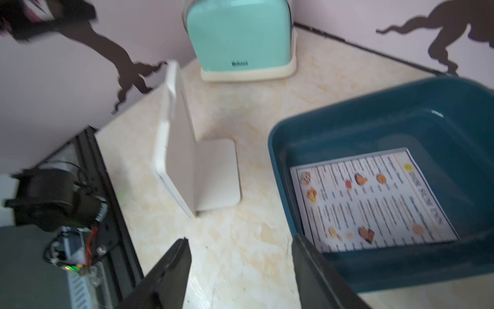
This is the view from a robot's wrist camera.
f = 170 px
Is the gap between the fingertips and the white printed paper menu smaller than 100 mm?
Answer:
No
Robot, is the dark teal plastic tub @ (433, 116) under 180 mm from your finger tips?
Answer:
No
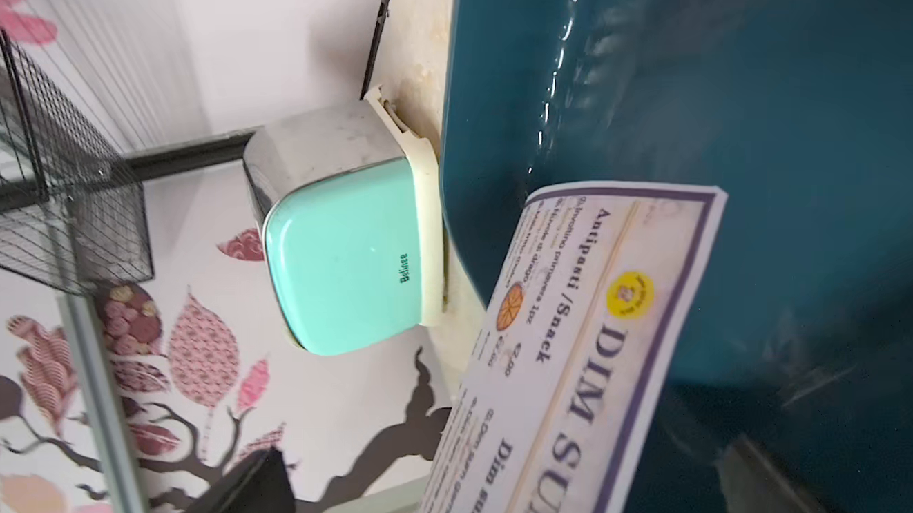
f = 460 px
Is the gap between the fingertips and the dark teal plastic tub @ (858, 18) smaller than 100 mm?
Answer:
No
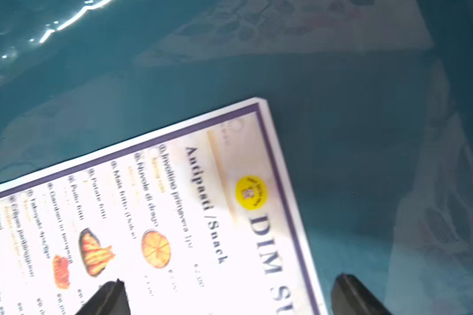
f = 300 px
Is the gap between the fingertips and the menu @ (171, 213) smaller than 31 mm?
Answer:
No
